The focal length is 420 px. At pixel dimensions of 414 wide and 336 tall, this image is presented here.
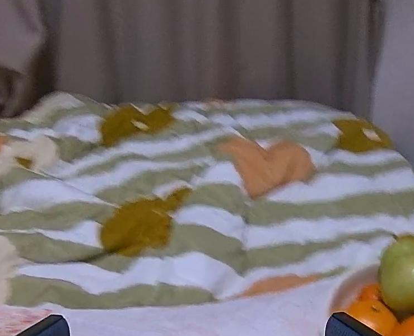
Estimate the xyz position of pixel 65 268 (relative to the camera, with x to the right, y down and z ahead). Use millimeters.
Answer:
(-254, 176, 708)

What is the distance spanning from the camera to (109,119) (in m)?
1.190

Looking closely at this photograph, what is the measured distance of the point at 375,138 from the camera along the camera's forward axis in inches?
45.62

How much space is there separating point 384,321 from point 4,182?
839 mm

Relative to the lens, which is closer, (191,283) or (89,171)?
(191,283)

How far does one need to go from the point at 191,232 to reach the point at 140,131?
1.724 feet

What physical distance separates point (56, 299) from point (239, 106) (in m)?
0.884

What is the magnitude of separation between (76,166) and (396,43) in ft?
3.432

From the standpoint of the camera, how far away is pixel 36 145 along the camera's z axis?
3.422 feet

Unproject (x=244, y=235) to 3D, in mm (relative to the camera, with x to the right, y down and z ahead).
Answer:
(72, 129, 798)

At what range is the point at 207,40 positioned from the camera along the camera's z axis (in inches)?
53.97

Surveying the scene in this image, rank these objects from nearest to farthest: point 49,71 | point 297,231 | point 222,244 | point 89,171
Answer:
1. point 222,244
2. point 297,231
3. point 89,171
4. point 49,71

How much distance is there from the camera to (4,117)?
1.285m

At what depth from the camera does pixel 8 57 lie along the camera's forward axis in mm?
1136

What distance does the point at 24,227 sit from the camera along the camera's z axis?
781 millimetres

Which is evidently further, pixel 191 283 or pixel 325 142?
pixel 325 142

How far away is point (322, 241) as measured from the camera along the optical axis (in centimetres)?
77.5
